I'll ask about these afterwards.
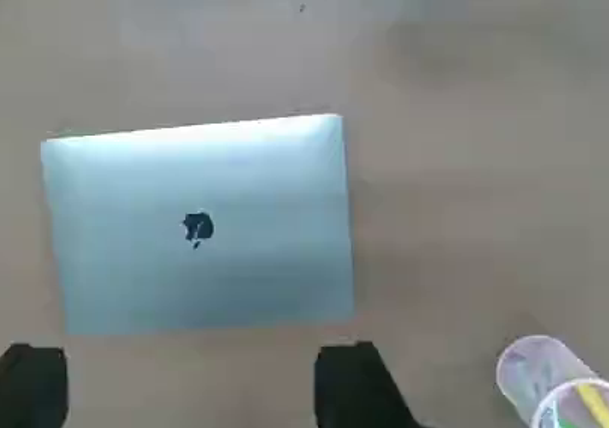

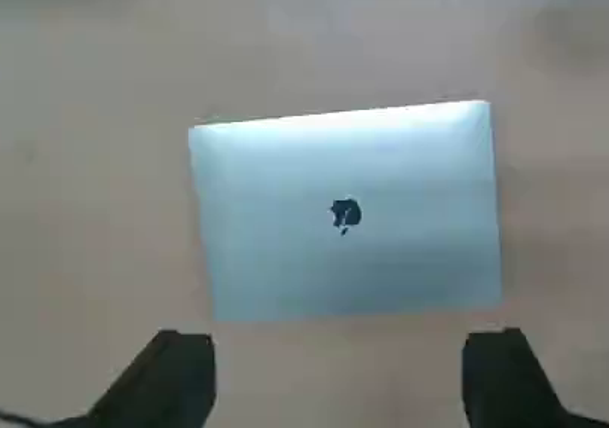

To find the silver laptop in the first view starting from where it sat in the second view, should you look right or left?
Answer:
left
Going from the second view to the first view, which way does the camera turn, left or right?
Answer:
right
